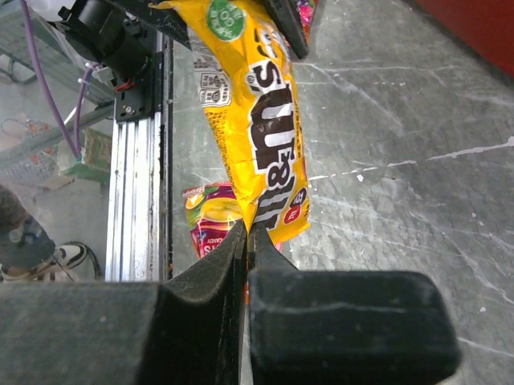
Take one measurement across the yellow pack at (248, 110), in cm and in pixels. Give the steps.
True span ~ 3.8 cm
Opposite edges: (211, 126), (295, 90)
Apparent span = sqrt((295 - 211)**2 + (126 - 90)**2) = 91 px
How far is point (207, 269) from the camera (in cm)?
8.7
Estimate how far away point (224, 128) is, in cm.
12.6
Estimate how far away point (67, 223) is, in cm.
154.4
